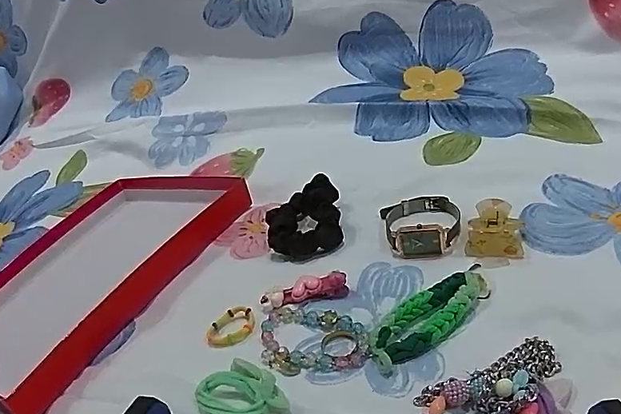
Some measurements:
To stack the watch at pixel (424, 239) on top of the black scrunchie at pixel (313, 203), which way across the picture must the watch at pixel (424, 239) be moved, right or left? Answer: left
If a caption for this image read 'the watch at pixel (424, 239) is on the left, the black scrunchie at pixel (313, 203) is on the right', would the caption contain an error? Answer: yes
